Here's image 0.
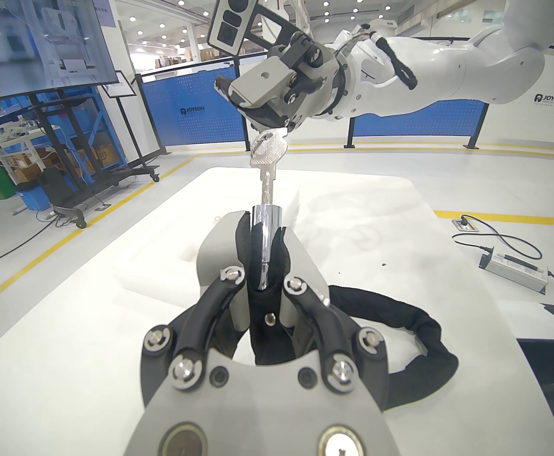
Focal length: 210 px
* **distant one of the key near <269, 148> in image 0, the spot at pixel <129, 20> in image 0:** The spot at pixel <129, 20> in image 0.
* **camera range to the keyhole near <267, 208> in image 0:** 0.120 meters.
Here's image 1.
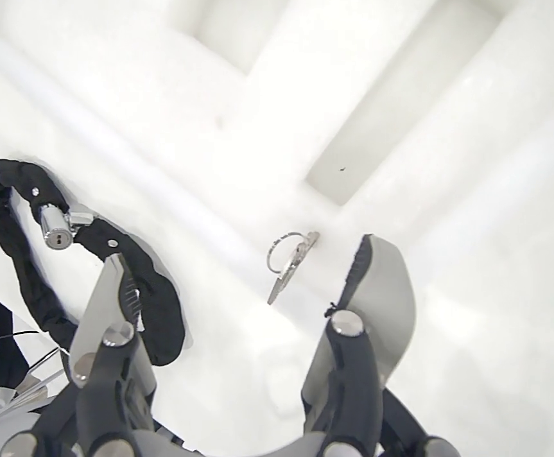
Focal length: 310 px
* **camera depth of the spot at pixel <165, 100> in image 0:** 3.008 meters.
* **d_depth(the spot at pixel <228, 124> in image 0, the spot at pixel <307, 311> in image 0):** 2.941 meters.
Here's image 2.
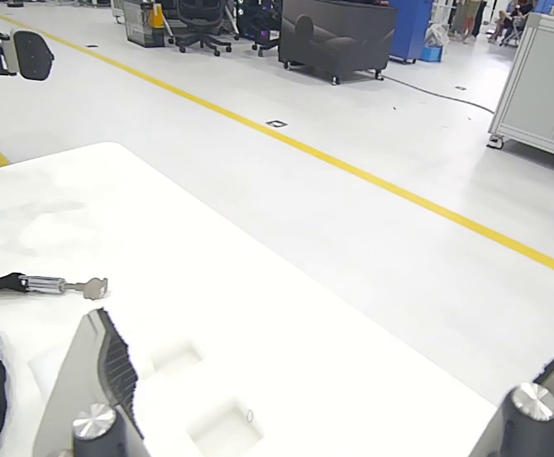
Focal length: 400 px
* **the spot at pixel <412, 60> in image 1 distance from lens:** 0.121 meters.
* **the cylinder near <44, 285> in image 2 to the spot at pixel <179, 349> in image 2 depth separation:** 0.098 meters.
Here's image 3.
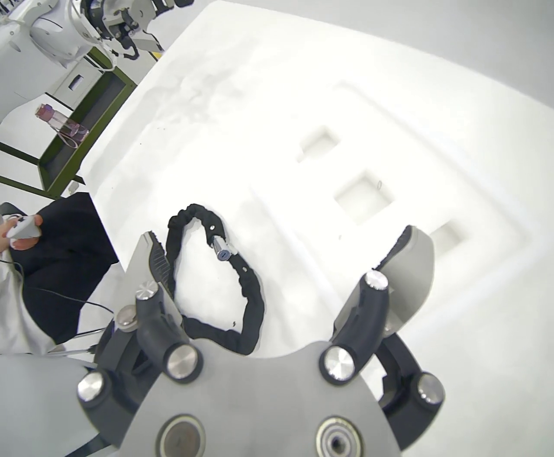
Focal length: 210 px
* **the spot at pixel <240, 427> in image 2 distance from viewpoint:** 0.313 meters.
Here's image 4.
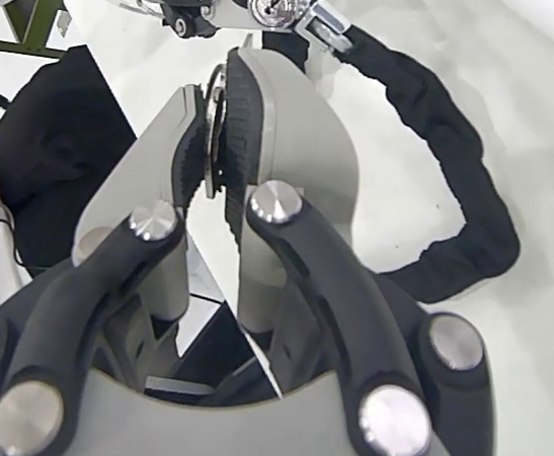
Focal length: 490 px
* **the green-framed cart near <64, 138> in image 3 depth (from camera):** 0.931 meters.
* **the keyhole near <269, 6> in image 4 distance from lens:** 0.180 meters.
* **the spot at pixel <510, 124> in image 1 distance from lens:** 0.116 meters.
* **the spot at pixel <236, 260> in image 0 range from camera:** 0.100 meters.
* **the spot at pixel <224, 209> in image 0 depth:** 0.393 meters.
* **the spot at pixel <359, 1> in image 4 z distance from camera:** 0.279 meters.
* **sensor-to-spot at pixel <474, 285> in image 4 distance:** 0.267 meters.
